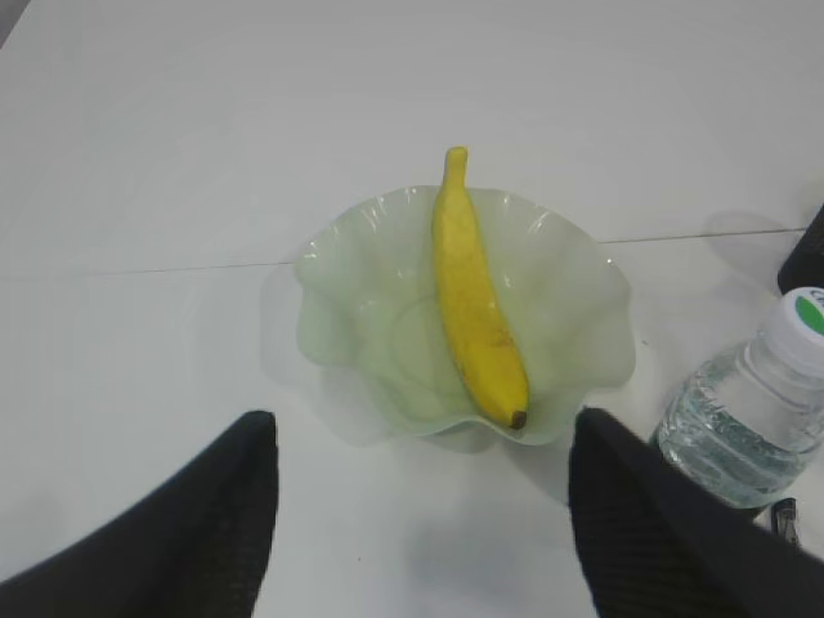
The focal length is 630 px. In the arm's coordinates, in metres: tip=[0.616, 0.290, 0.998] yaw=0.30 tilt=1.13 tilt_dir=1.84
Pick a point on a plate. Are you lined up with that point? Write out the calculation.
Plate: at (567, 335)
Going straight down, the gripper lands: below the image
Offset right in the image ~ 0.118 m
Offset up in the image ~ 0.215 m
Image right, in the arm's axes = (cos(yaw), sin(yaw)) = (cos(0.30), sin(0.30)) = (0.955, 0.296)
Image up, in the arm's axes = (-sin(yaw), cos(yaw)) = (-0.296, 0.955)
Move = offset right * image right + offset up * image up = 0.118 * (0.955, 0.296) + 0.215 * (-0.296, 0.955) = (0.049, 0.240) m
Goal = tip + move = (0.616, 0.290) + (0.049, 0.240) = (0.665, 0.530) m
Distance to move = sqrt(0.049**2 + 0.240**2) = 0.245 m
Lined up (within 0.02 m)? 0.245 >= 0.02, so no
